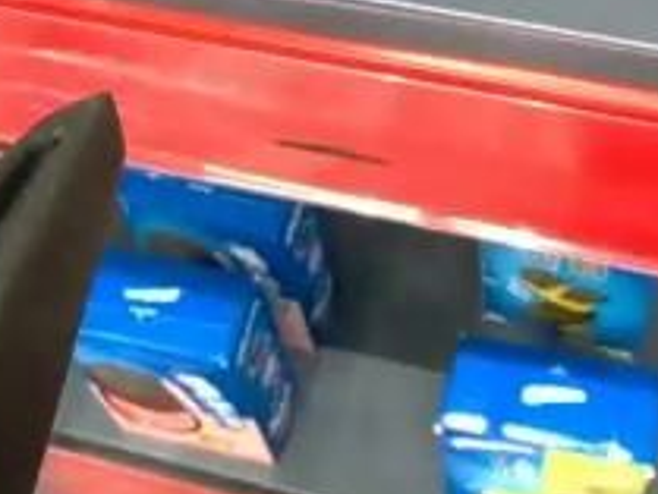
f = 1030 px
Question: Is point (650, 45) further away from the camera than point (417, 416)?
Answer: no

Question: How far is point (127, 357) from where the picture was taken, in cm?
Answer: about 54.2 centimeters

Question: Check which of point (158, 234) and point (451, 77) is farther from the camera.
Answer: point (158, 234)

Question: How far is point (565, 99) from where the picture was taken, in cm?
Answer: about 20.9 centimeters

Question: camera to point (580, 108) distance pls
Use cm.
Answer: about 20.9 centimeters

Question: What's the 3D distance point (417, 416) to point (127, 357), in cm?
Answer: about 17.7 centimeters

